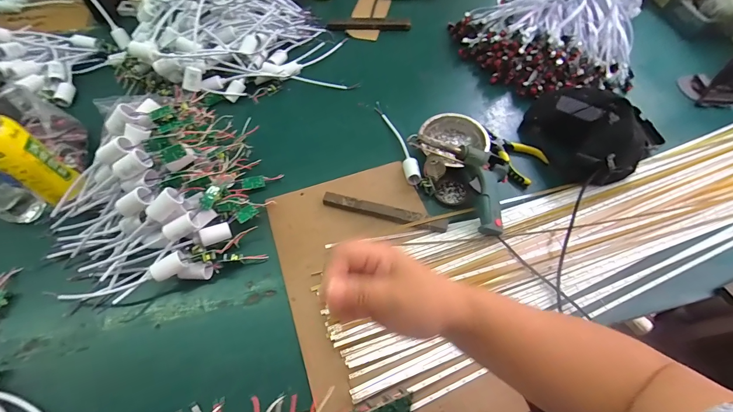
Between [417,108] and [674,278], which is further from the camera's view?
[417,108]

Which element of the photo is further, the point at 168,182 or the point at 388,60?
the point at 388,60

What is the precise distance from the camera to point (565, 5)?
701 millimetres

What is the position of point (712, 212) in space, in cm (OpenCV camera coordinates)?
(56.3, 1.0, 54.1)

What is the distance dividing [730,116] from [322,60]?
32.14 inches

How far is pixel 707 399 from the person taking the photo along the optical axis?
24.7 centimetres

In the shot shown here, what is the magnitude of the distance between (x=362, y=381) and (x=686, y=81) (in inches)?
33.46

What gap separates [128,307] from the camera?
1.685 feet

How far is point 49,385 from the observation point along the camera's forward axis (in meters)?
0.45

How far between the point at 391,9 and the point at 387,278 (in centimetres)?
85.3

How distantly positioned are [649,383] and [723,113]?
652 millimetres

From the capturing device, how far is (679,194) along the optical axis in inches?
22.42

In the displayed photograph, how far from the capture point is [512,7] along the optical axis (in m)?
0.73

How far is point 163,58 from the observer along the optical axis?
0.64 m

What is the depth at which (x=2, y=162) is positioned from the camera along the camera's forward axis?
473 millimetres

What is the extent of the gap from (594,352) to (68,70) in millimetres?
1023

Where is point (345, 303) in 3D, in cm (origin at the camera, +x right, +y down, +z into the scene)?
(-1.5, 7.0, 23.9)

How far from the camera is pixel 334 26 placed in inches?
32.45

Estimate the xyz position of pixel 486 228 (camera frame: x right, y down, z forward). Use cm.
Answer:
(19.0, 3.6, 52.7)

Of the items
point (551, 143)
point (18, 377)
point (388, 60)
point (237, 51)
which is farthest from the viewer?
point (388, 60)

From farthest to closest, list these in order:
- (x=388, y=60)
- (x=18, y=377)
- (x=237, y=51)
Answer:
1. (x=388, y=60)
2. (x=237, y=51)
3. (x=18, y=377)

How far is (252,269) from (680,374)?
20.28 inches

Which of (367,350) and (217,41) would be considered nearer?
(367,350)
